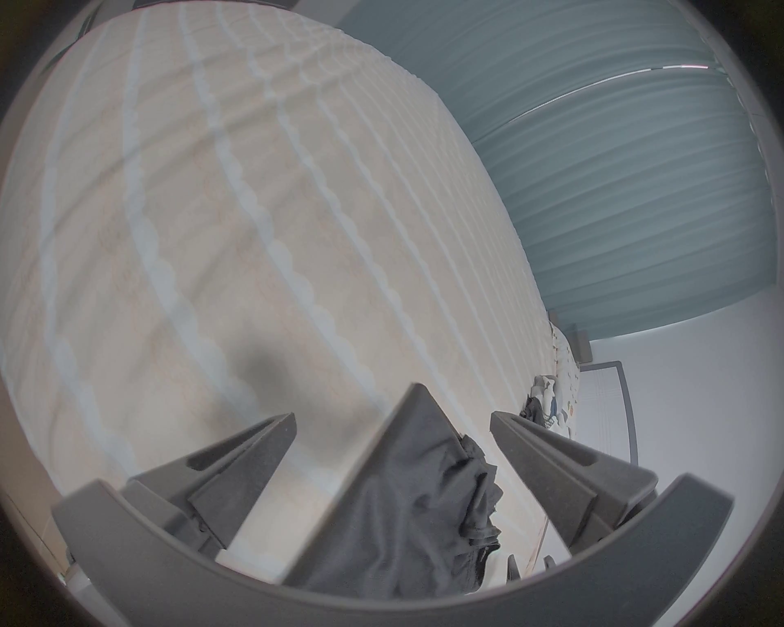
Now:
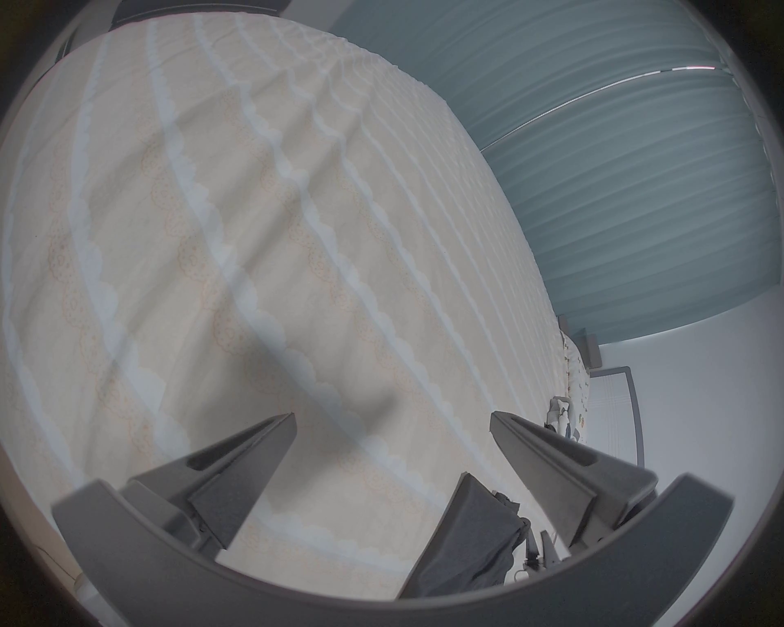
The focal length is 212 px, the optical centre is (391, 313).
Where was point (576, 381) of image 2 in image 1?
[564, 370]
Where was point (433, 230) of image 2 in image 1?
[399, 158]
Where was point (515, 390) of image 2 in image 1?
[488, 333]
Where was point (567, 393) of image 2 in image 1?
[555, 380]
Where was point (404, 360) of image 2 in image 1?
[348, 225]
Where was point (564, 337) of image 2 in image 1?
[552, 327]
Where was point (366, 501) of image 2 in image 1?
[276, 336]
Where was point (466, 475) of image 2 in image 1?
[418, 384]
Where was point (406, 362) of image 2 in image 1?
[351, 228]
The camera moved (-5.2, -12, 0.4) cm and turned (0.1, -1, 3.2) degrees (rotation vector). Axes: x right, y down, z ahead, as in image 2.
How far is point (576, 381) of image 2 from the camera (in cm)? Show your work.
Same point in image 1: (564, 370)
Lens distortion: too large to triangulate
Depth ≈ 88.0 cm
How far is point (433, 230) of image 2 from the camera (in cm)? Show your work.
Same point in image 1: (399, 158)
Lens distortion: too large to triangulate
Depth ≈ 27.0 cm
